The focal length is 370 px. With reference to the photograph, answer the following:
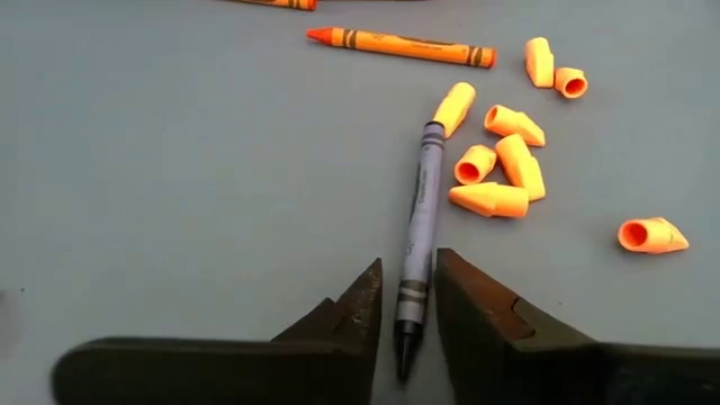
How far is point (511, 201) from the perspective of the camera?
0.342ft

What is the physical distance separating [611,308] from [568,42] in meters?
0.122

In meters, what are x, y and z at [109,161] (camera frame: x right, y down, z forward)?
(-0.079, -0.014, 0.113)

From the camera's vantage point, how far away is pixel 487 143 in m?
0.123

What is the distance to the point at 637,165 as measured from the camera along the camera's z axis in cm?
12.2

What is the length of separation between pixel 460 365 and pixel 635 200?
0.081 metres

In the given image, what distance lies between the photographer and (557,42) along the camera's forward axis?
0.160 metres

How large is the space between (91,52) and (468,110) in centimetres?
14.7

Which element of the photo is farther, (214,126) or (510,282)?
(214,126)

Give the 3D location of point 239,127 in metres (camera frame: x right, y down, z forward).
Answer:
(-0.042, -0.026, 0.123)

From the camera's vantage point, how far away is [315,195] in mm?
109

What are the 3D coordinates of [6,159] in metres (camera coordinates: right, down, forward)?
(-0.110, -0.014, 0.111)

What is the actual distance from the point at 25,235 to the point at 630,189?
0.178 m

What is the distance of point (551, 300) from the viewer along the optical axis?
93mm

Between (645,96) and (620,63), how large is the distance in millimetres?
21

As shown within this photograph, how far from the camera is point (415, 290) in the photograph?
0.284 ft

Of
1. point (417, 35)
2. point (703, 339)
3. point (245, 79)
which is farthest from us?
point (417, 35)

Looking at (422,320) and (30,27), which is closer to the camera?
(422,320)

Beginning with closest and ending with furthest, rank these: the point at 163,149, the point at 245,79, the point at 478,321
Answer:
the point at 478,321 → the point at 163,149 → the point at 245,79

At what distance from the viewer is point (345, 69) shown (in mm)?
142

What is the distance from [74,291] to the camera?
0.090 metres

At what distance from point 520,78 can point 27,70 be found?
18.7cm
